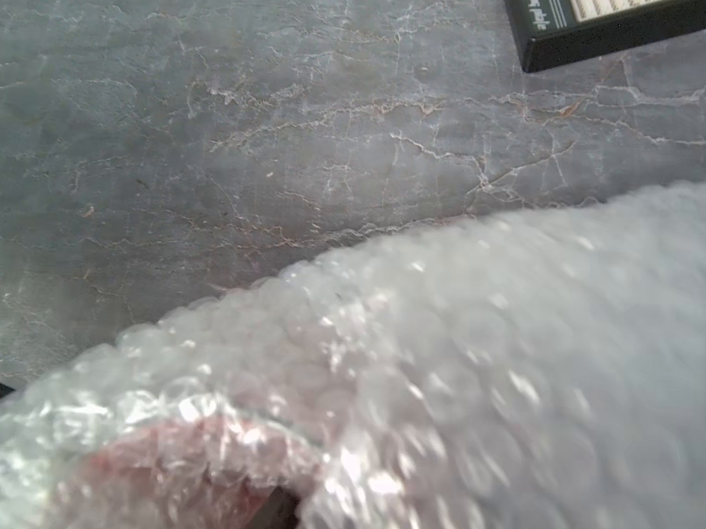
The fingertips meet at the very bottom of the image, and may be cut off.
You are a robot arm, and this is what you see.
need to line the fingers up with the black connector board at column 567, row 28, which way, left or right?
I'm going with right.
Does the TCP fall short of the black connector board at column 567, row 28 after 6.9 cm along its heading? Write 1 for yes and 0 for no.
1
